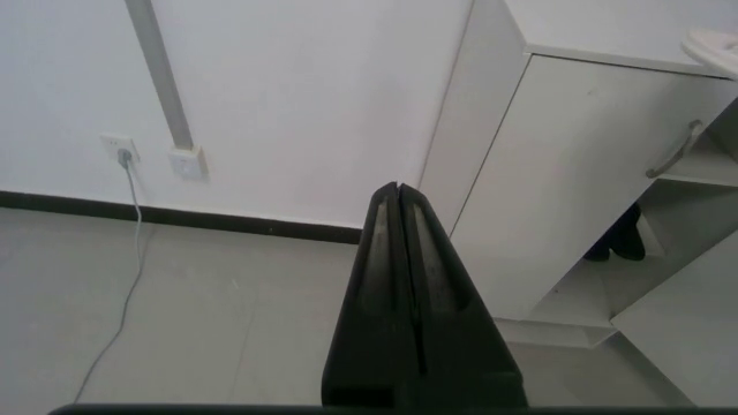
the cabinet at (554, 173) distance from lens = 0.44 m.
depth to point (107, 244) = 0.88 m.
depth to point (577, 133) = 0.39 m.
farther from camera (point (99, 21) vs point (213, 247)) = Point (213, 247).
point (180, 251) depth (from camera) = 0.88 m.
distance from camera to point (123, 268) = 0.85 m.
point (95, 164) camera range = 0.80 m.
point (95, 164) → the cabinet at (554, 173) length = 0.87 m.
